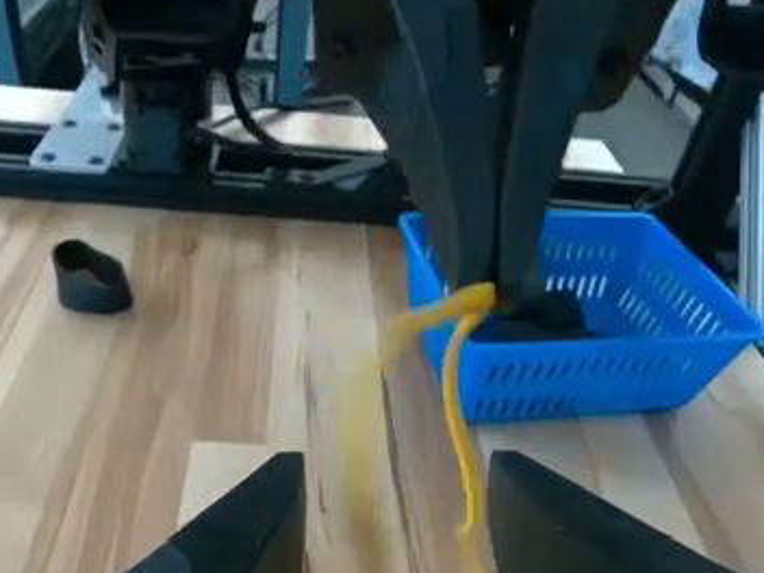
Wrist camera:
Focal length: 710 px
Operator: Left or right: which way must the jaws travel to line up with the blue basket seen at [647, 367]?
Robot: Right.
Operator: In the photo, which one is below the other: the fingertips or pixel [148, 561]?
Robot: Pixel [148, 561].
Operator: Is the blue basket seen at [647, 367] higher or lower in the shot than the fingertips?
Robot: Higher.
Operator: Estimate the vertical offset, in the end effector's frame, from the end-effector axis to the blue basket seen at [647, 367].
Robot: Down by 57 millimetres.
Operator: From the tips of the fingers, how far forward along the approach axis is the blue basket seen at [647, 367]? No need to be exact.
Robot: 209 millimetres.
